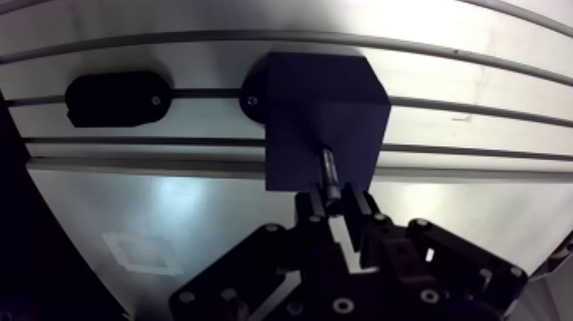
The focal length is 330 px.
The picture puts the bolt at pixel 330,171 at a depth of 7.3 inches.
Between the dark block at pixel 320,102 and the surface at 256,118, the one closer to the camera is the dark block at pixel 320,102.
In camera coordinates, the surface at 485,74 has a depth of 9.2 inches.
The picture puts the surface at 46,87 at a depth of 9.8 inches.
